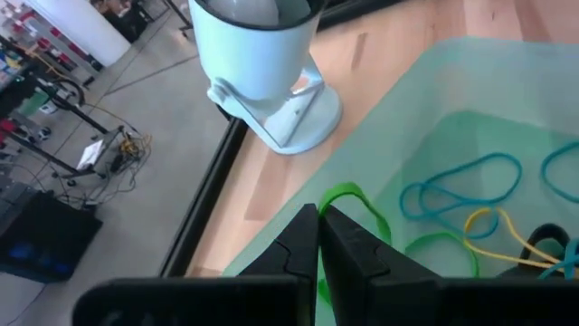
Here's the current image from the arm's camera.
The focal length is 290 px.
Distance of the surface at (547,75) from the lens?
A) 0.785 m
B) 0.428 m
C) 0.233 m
C

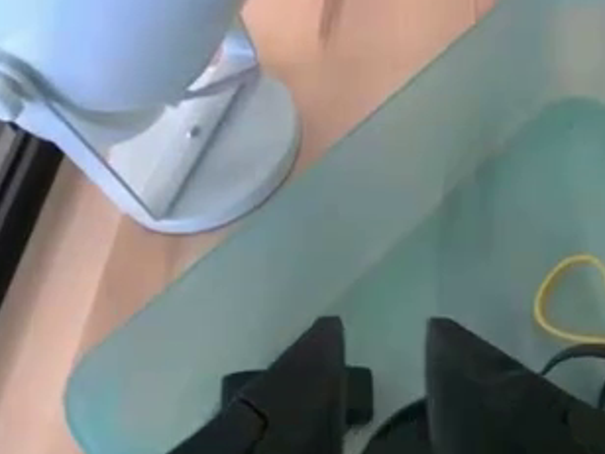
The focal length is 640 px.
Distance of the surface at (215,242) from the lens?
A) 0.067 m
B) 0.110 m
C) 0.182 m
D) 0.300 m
D

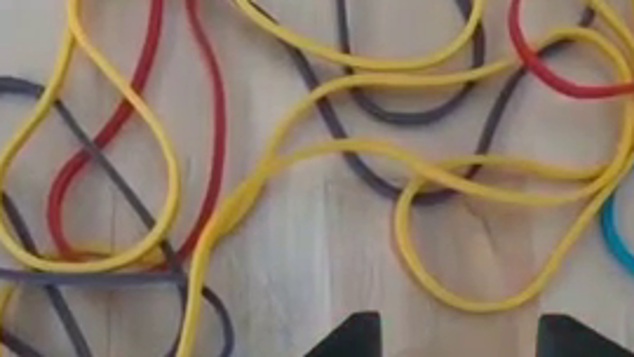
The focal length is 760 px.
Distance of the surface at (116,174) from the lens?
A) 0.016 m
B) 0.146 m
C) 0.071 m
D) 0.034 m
B

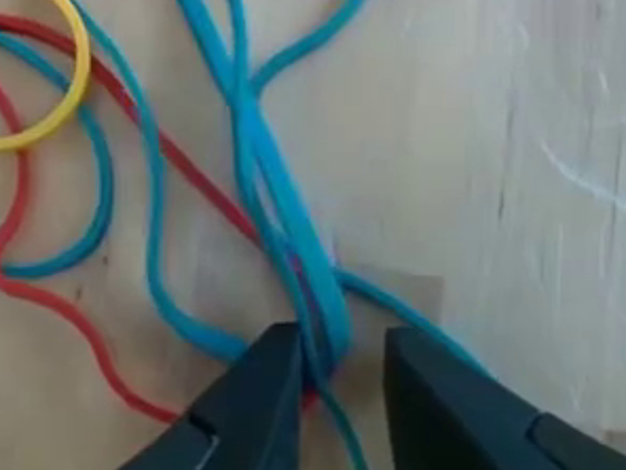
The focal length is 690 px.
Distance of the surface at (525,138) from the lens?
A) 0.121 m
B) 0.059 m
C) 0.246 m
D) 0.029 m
A

